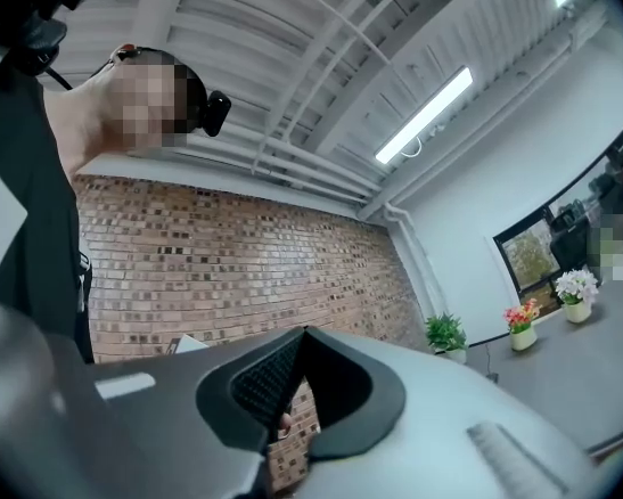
Input: Which object, the surface at [401, 225] or the surface at [170, 189], has more distance to the camera? Answer in a sentence.
Output: I think the surface at [401, 225].
Input: How far away does the surface at [230, 252] sit from the point where this was shot? I need it in metres. Answer in a sentence.
Output: I'd say 1.23 m.
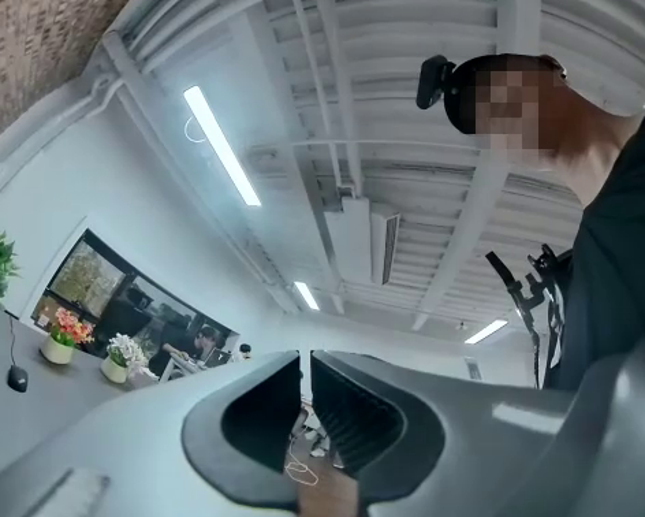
Input: Which object, the surface at [252, 226] or the surface at [361, 156], has more distance to the camera? Answer in a sentence.
Output: I think the surface at [252, 226].
Input: How far away does the surface at [153, 183] sit from the point where this was shot? I need it in metres. Answer in a sentence.
Output: I'd say 2.15 m.
